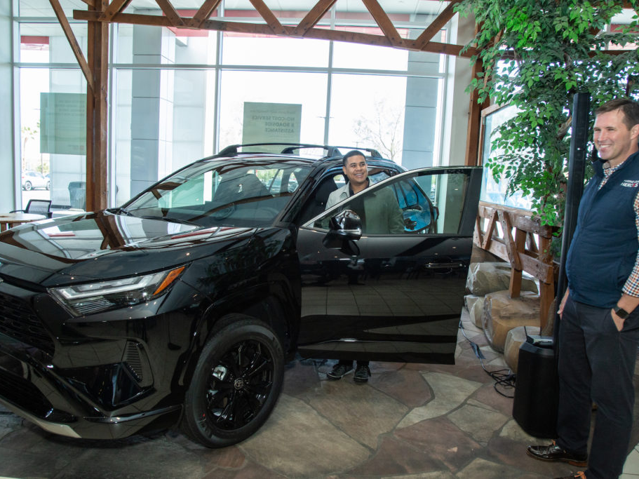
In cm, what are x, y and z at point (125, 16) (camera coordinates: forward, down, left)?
(712, -320, 278)

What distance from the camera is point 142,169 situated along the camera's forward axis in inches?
386

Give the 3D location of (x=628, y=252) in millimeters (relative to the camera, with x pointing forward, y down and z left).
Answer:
(2140, 57, -1327)

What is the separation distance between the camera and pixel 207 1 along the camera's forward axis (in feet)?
22.4

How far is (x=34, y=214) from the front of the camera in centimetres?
695

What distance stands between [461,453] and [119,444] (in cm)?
180

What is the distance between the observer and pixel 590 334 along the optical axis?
2270 millimetres

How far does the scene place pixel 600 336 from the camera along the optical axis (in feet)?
7.27

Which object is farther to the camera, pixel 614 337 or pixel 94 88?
pixel 94 88

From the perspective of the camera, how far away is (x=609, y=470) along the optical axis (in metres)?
2.22

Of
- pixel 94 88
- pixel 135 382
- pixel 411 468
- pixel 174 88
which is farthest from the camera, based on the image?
pixel 174 88

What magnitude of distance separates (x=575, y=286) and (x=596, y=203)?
1.30 feet

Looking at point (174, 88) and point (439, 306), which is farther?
point (174, 88)

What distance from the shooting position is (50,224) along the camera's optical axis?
2881 millimetres

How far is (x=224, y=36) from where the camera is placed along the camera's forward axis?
927cm

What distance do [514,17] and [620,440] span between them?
2739mm

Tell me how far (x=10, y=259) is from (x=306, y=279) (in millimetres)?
1488

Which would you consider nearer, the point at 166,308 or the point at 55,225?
the point at 166,308

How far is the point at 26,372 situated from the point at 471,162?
6564 mm

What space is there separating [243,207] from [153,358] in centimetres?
121

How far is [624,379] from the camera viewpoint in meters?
2.18

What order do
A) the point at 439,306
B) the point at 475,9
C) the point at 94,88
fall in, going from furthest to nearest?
the point at 94,88 > the point at 475,9 > the point at 439,306

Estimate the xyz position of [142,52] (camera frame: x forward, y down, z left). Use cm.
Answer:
(948, -357, 339)
